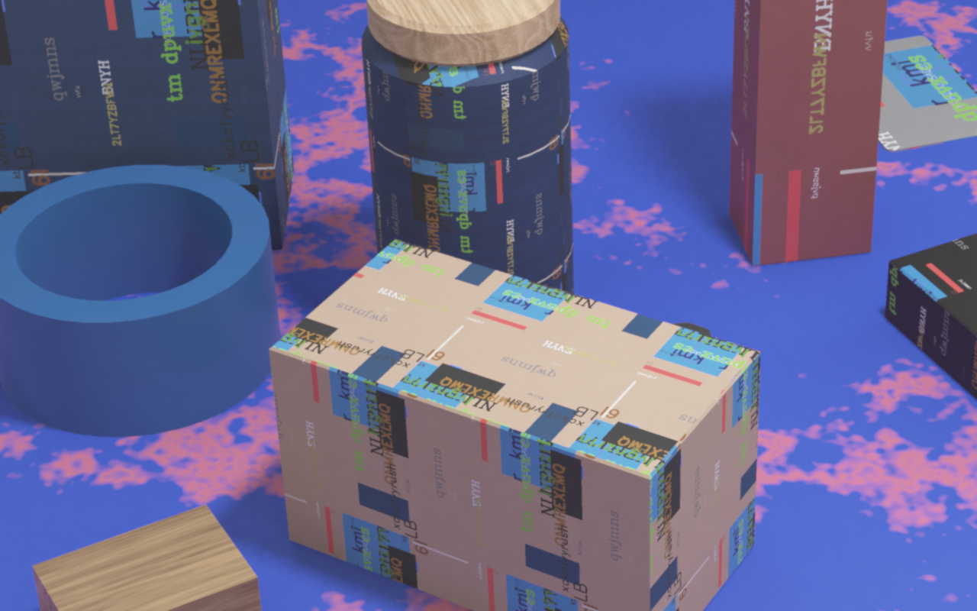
how far away is the box at pixel 515,441 from the camera in this shot
In cm, please. 68.8
dist the spot at 573,289 to the card at pixel 923,98? In cm, please. 21.3
Could you tell me how far apart the box at pixel 515,441 and the spot at 43,240 really are? In cm, please. 24.6
What is the depth value of the spot at 217,486? In cm, please. 79.4
Tell me the distance from the camera to the card at pixel 923,98. In cm, please. 99.0
